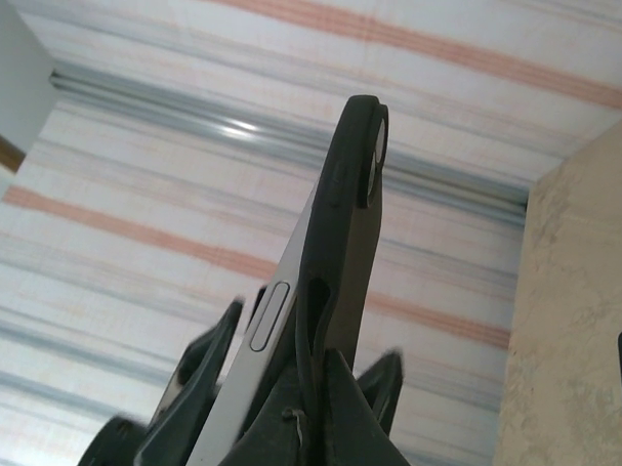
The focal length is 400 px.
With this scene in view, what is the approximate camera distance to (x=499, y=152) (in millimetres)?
661

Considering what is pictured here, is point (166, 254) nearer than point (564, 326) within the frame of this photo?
No

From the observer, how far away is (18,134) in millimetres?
1905

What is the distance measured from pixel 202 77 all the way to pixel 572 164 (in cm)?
61.8

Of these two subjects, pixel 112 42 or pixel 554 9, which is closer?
pixel 554 9

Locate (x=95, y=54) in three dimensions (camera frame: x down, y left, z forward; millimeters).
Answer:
(-324, 391, 730)

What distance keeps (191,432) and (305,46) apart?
1.707 ft

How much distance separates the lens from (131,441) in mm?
262

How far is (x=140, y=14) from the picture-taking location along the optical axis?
1.967 feet

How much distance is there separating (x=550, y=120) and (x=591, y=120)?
48 millimetres

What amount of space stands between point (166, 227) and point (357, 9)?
49.0cm

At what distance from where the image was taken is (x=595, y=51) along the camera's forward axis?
0.444m

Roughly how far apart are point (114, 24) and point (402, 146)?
1.698 feet

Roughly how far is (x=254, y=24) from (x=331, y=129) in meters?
0.241

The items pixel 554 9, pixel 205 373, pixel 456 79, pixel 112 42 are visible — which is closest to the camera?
pixel 205 373

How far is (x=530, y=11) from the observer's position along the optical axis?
42.3 cm

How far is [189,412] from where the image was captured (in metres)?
0.199

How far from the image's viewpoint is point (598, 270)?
48.1 centimetres

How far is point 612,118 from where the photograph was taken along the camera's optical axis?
1.717ft

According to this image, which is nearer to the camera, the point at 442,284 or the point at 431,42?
the point at 431,42

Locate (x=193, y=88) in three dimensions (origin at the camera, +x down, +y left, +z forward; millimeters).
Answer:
(-266, 217, 743)

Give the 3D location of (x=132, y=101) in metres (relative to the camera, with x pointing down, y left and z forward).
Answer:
(-0.258, 0.351, 0.792)

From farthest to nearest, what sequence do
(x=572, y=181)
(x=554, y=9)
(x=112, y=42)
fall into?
(x=112, y=42) → (x=572, y=181) → (x=554, y=9)
